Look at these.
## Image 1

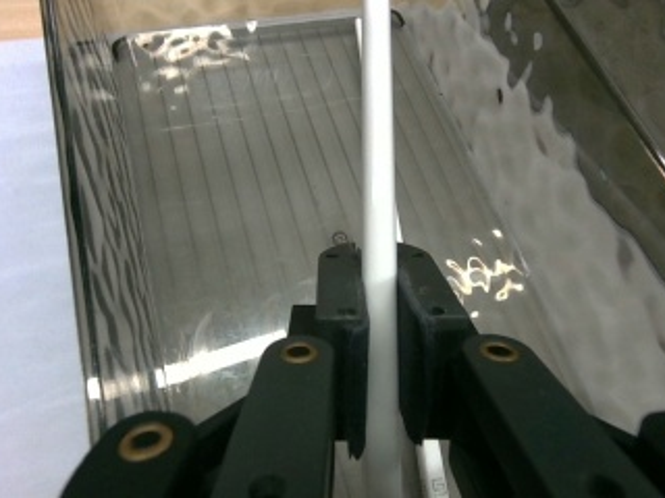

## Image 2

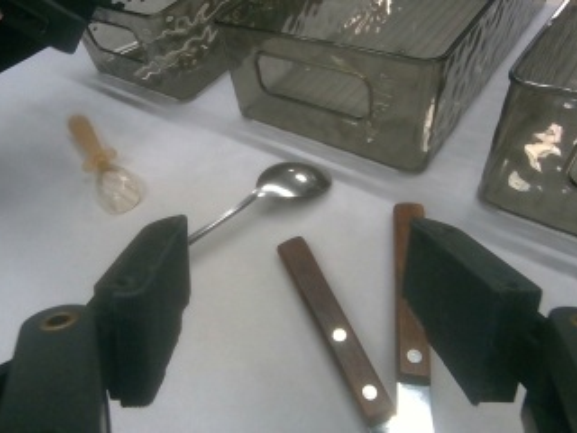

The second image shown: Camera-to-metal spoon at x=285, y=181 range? 24 cm
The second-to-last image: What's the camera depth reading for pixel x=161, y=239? 17 cm
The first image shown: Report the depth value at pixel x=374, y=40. 12 cm
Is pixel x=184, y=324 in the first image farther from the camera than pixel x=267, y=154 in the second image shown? no
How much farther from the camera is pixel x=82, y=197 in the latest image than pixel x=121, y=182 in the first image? 12 cm
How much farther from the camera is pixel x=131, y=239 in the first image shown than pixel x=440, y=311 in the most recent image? 7 cm
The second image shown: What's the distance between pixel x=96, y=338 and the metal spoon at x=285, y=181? 19 cm
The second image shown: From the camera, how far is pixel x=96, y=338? 6 cm
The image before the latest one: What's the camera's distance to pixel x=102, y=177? 13 cm
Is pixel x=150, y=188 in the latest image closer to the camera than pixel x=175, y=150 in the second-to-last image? no
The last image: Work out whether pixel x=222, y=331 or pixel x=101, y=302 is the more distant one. pixel x=222, y=331
